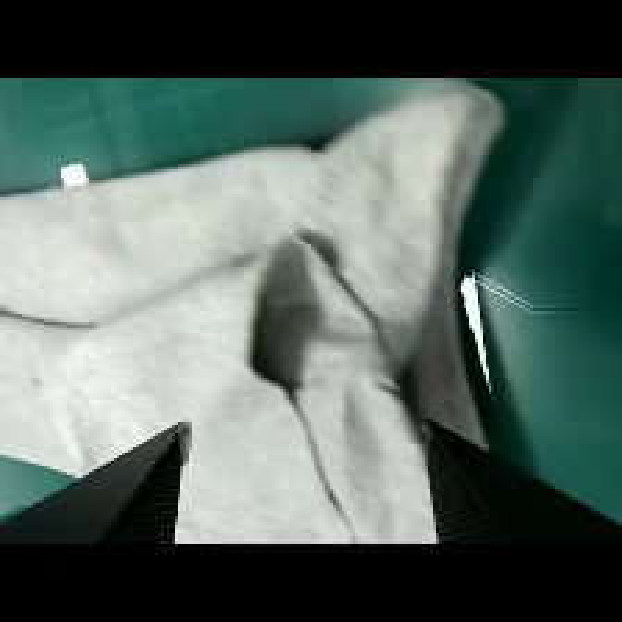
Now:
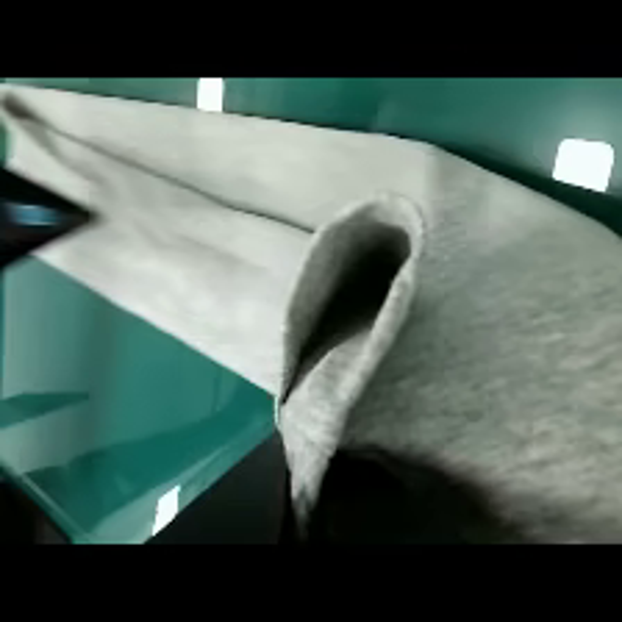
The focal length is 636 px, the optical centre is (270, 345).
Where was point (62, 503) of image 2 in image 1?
out of view
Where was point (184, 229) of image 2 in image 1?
out of view
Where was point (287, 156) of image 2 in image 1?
out of view
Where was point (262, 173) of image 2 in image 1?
out of view
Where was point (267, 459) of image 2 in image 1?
on the gripper
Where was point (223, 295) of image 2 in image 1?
out of view
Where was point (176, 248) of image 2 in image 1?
out of view
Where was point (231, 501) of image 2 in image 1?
on the gripper
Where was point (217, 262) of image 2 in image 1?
out of view
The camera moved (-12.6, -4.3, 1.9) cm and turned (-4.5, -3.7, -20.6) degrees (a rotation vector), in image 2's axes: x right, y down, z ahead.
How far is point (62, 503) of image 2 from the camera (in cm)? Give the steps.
In image 1: out of view, so can't triangulate
Depth by eye: about 64.4 cm
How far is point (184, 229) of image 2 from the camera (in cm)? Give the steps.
In image 1: out of view, so can't triangulate
Depth by eye: about 39.9 cm
